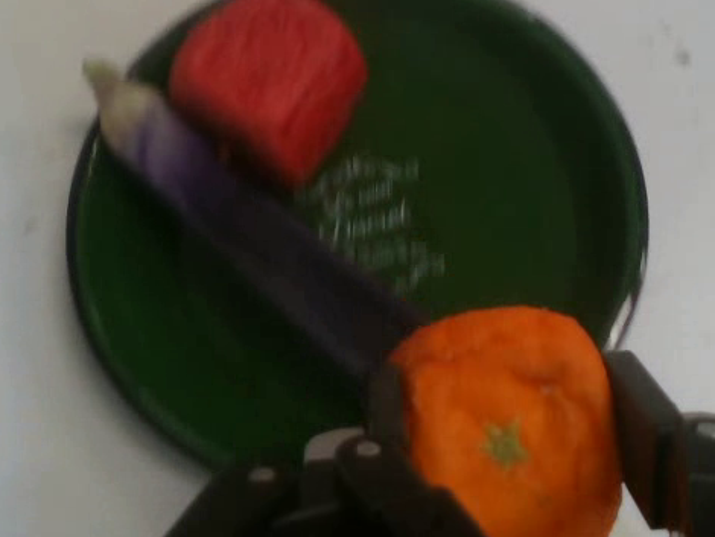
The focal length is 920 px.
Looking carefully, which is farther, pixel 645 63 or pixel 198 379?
pixel 645 63

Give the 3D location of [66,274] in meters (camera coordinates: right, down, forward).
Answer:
(-0.121, 0.003, 0.379)

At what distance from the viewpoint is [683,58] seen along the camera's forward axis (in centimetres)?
39.5

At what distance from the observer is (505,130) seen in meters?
0.382

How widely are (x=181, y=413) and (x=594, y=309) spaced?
159 millimetres

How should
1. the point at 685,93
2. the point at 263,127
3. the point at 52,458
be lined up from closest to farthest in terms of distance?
the point at 263,127, the point at 52,458, the point at 685,93

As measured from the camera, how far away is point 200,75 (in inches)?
13.16

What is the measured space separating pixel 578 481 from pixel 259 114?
0.206m

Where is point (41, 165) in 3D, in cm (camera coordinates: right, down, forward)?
(-13.5, -4.4, 39.1)

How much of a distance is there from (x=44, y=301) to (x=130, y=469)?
0.078 meters

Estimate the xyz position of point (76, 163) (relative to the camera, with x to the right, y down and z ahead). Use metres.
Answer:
(-0.112, -0.042, 0.364)

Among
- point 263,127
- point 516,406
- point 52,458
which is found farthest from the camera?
point 52,458

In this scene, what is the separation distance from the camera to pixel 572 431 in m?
0.164

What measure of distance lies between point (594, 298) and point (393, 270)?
79 mm

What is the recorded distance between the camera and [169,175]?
0.347 metres

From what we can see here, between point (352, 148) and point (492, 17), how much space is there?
0.078m

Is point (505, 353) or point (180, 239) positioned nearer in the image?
point (505, 353)

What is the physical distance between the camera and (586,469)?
6.41 inches

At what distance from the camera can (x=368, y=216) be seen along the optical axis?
0.381m

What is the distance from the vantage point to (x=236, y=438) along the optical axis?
0.346 metres

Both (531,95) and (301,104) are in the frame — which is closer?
(301,104)

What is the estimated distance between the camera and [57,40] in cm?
40.6
